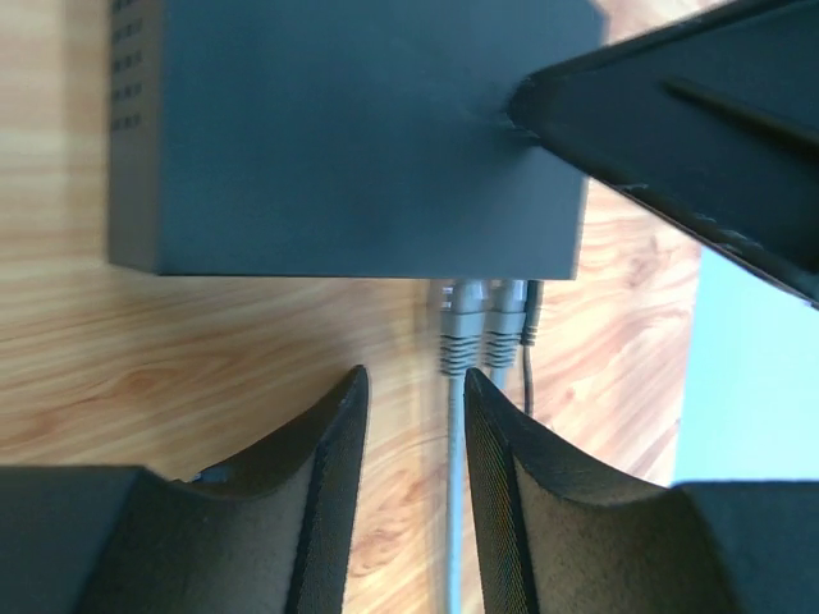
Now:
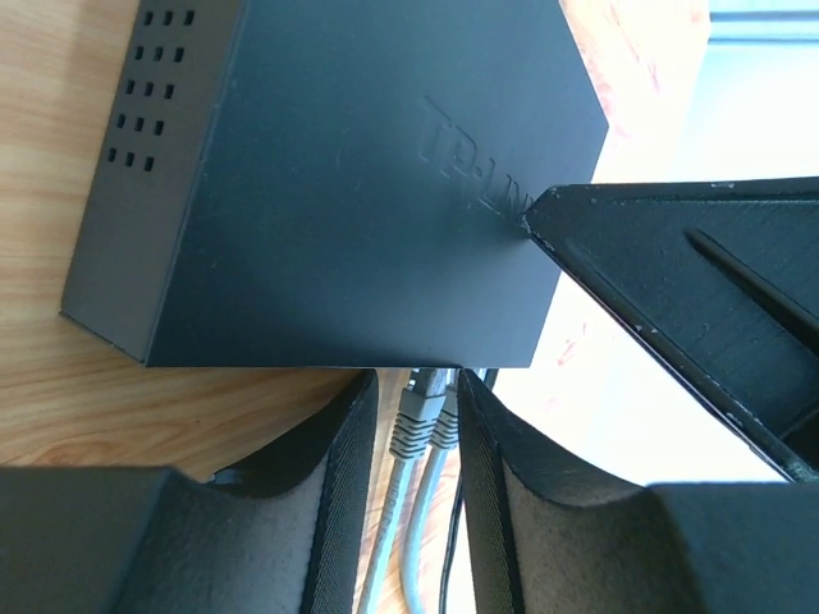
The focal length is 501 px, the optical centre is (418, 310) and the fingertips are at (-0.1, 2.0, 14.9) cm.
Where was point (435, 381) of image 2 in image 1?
[467, 299]
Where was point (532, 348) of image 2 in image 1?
[570, 259]
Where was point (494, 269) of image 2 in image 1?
[502, 180]
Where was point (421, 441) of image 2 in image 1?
[467, 358]
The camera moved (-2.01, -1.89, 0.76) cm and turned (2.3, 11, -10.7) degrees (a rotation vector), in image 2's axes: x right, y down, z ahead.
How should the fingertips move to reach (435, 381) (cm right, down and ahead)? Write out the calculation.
Same point in image 1: (467, 299)
Lens distortion: small
Corrected for the turn = (467, 299) rotated by (-2.3, -11, 10.7) degrees = (370, 319)
Parallax in x = 370 - 435 = -65 px
Pixels from centre = 370 - 418 = -48 px
Depth = (focal length × move right - pixels from centre × move ahead) / parallax = (501 × (-2.01) - (-48) × 0.76) / (-65) = (-1007.01 - (-36.48)) / (-65) = -970.53 / (-65) = 14.9 cm
Right of the camera = (x - centre x) × depth / focal length = (435 - 418) × 14.9 / 501 = 0.5 cm
Down from the camera = (y - centre y) × depth / focal length = (381 - 310) × 14.9 / 501 = 2.1 cm
From the fingertips = (right, down, depth) - fingertips = (0.5, 2.1, 14.9) - (-0.1, 2.0, 14.9) = (0.6, 0.1, 0.0) cm
Between the fingers? yes
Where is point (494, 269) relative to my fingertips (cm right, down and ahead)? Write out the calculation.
Same point in image 1: (502, 180)
Lens distortion: small
Corrected for the turn = (502, 180) rotated by (-2.3, -11, 10.7) degrees = (425, 212)
Parallax in x = 425 - 494 = -69 px
Pixels from centre = 425 - 418 = 7 px
Depth = (focal length × move right - pixels from centre × move ahead) / parallax = (501 × (-2.01) - 7 × 0.76) / (-69) = (-1007.01 - 5.32) / (-69) = -1012.33 / (-69) = 14.7 cm
Right of the camera = (x - centre x) × depth / focal length = (494 - 418) × 14.7 / 501 = 2.2 cm
Down from the camera = (y - centre y) × depth / focal length = (269 - 310) × 14.7 / 501 = -1.2 cm
From the fingertips = (right, down, depth) - fingertips = (2.2, -1.2, 14.7) - (-0.1, 2.0, 14.9) = (2.3, -3.2, -0.2) cm
Between the fingers? no
